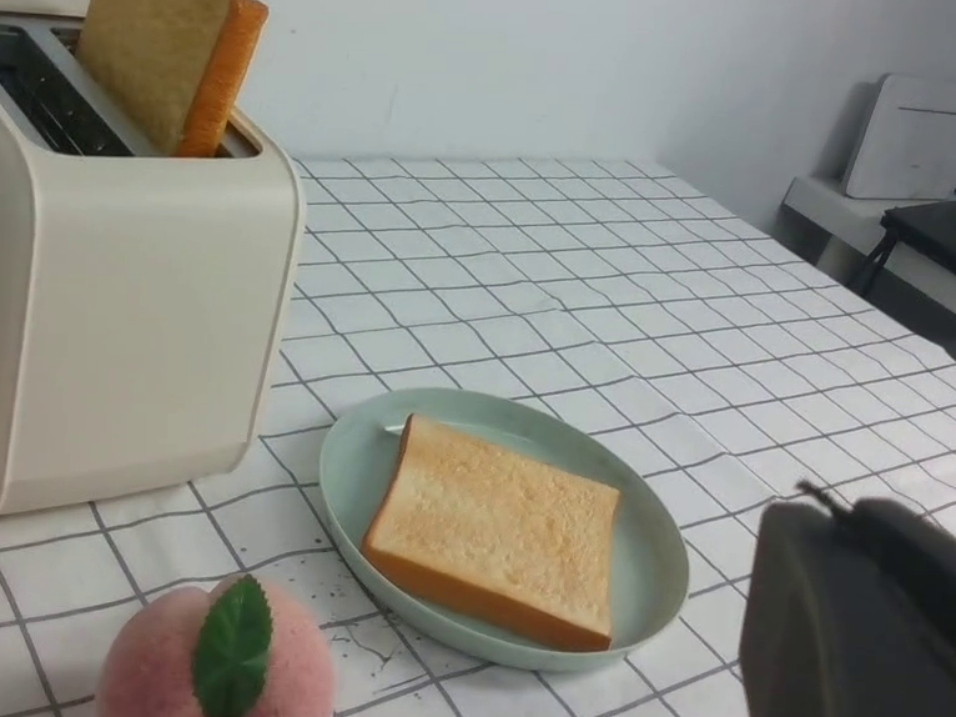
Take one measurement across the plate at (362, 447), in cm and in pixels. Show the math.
Real size ≈ 18.3 cm
Opposite edges: (320, 459), (681, 604)
Size in pixels = sqrt((681 - 320)^2 + (604 - 459)^2) = 389 px
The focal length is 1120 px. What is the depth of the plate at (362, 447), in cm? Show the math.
Distance from the camera = focal length * real size / size in pixels = 1120 * 18.3 / 389 = 52.7 cm
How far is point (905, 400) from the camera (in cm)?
83.5
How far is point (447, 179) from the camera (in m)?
0.957
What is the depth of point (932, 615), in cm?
9.4
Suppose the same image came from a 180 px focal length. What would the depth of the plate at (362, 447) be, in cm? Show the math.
Distance from the camera = focal length * real size / size in pixels = 180 * 18.3 / 389 = 8.5 cm
